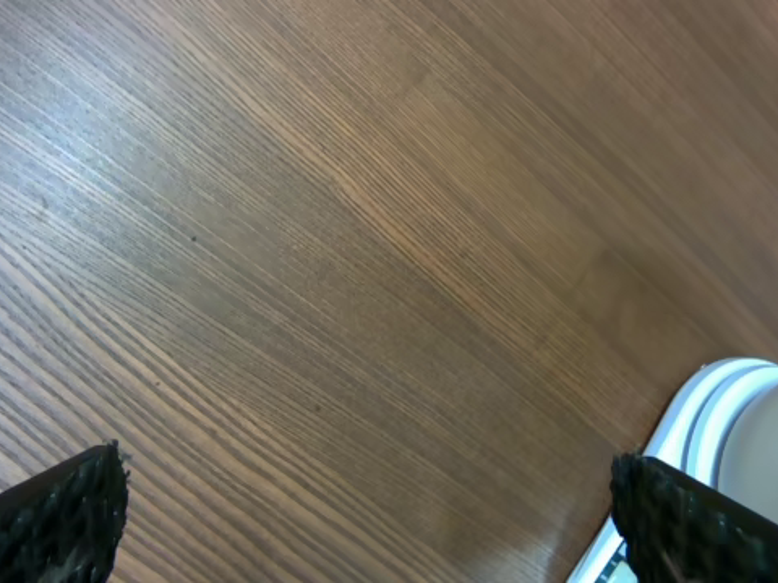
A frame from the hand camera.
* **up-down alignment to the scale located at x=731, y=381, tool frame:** down: 5 in
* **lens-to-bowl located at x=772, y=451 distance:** 11 in
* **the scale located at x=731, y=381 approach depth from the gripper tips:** 8 in
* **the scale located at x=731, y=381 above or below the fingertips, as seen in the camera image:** above
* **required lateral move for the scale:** right
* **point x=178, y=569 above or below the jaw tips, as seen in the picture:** below
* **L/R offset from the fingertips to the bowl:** right: 8 in
